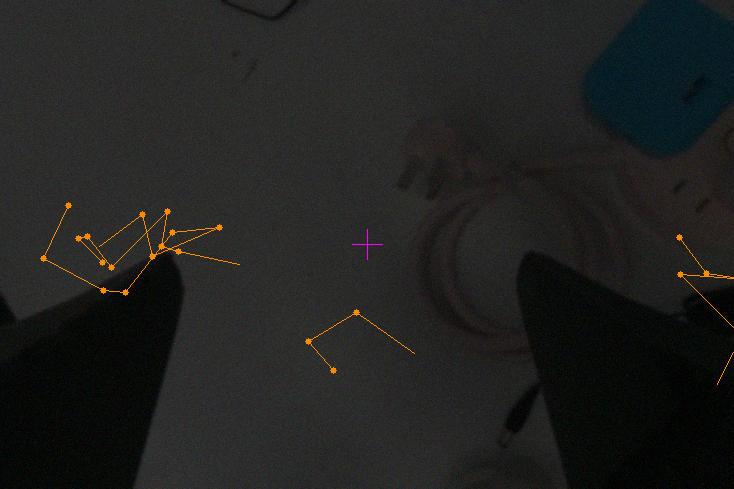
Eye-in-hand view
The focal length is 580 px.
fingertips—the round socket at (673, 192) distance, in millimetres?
190 mm
